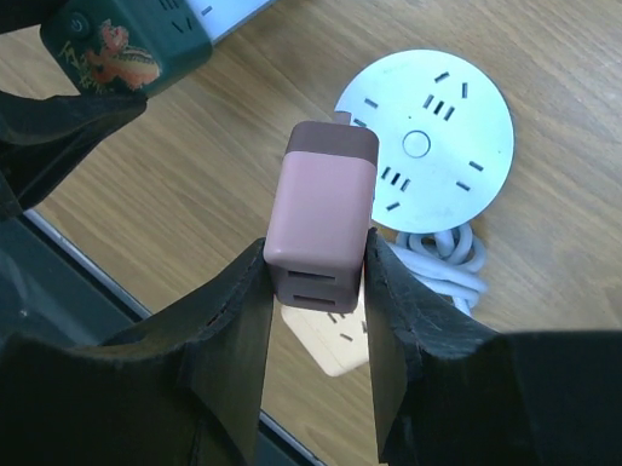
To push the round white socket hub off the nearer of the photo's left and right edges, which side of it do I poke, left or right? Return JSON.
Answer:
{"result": "left"}
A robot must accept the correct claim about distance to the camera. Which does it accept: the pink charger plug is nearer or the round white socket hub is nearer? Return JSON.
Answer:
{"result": "the pink charger plug is nearer"}
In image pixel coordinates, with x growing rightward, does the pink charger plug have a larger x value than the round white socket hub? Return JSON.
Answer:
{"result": "no"}
